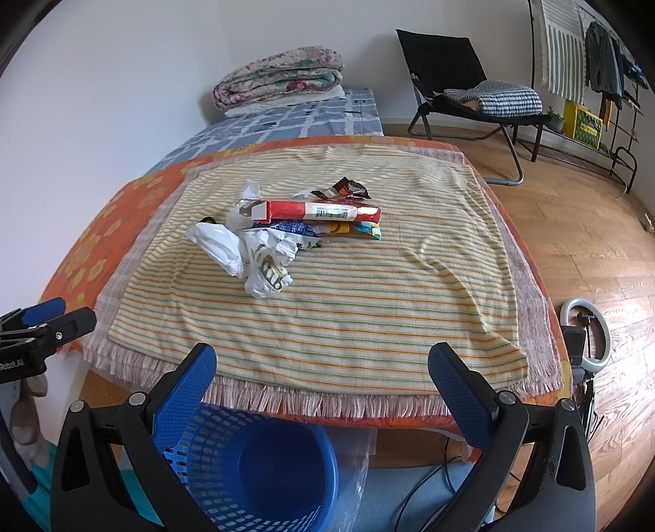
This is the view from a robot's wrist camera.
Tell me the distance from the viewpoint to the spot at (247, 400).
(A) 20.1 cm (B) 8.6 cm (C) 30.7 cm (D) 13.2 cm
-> A
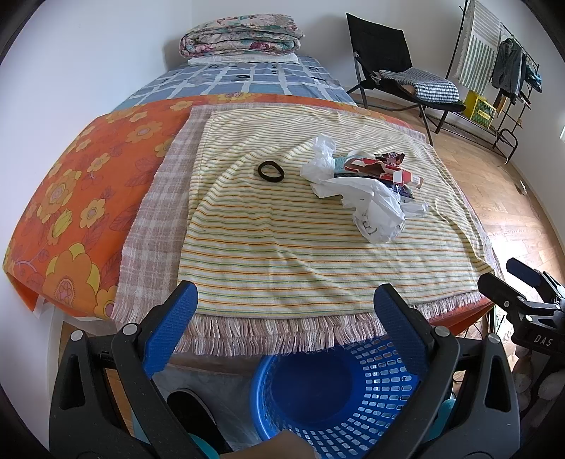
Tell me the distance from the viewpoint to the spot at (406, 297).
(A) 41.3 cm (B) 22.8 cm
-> B
